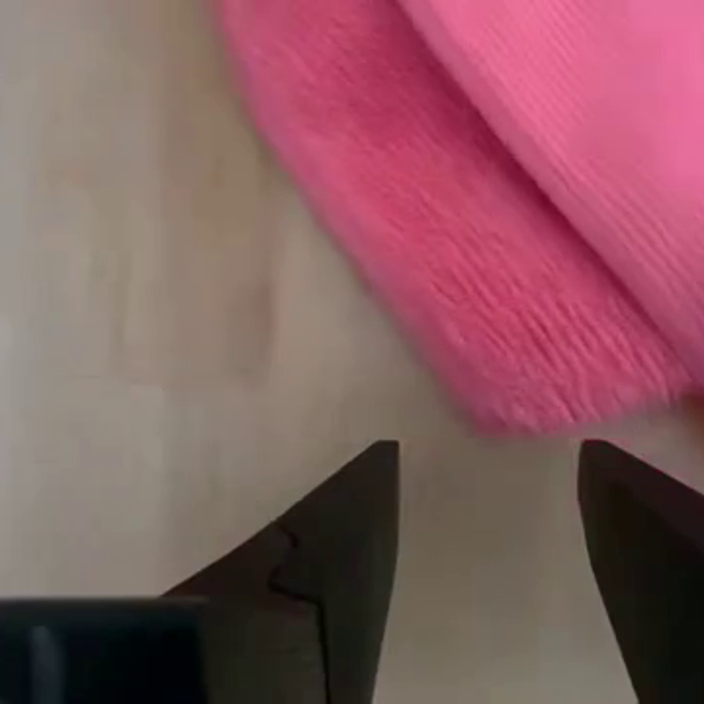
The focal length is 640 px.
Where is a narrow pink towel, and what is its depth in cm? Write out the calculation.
Pixel: (525, 323)
Edges: (361, 266), (506, 153)
Span in pixels = sqrt((506 - 361)^2 + (266 - 153)^2) = 184 px
True span ≈ 3.5 cm
Depth = focal length * true span / span in pixels = 640 * 3.5 / 184 = 12.2 cm
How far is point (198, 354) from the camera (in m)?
0.114
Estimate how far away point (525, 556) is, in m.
0.112
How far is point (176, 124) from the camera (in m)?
0.119
